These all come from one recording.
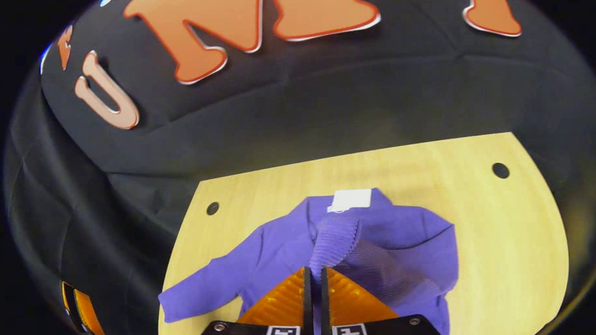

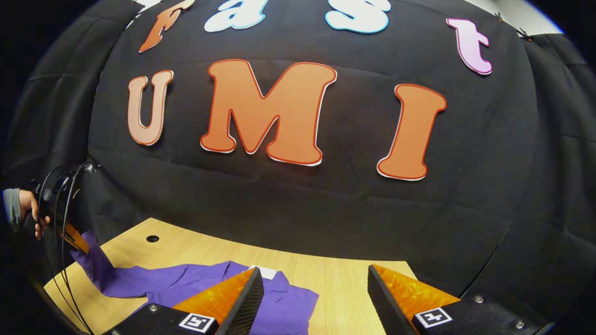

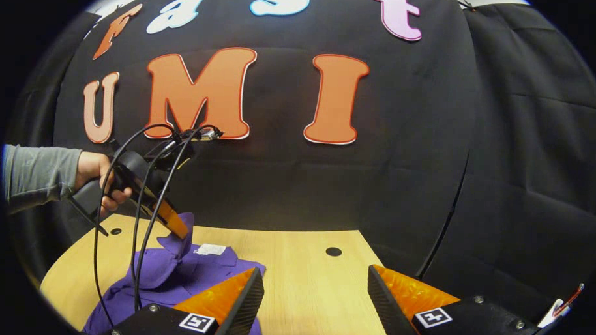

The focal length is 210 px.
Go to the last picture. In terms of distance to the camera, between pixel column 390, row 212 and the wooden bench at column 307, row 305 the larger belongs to pixel column 390, row 212.
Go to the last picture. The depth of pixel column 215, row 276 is 44.7 cm.
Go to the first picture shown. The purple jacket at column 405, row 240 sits 34.2 cm from the camera.
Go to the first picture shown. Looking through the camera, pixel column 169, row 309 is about 36.3 cm away.
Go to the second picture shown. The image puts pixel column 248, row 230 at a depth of 67.8 cm.
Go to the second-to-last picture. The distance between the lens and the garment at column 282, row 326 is 33.1 cm.
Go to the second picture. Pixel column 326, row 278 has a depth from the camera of 55.8 cm.
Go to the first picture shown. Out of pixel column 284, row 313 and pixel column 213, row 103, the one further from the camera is pixel column 213, row 103.
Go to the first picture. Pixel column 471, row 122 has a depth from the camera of 37.4 cm.
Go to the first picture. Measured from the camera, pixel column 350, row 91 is 35.9 cm away.
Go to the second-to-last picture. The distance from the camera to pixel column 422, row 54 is 41.6 cm.
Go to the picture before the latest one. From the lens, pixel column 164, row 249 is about 55.6 cm away.
